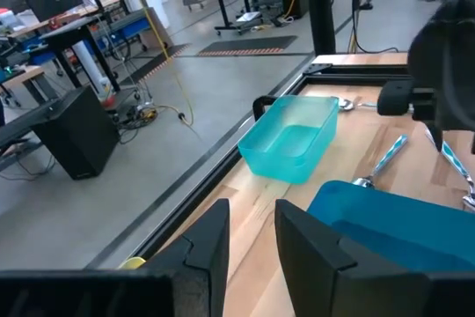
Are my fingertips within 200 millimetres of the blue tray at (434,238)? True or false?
False.
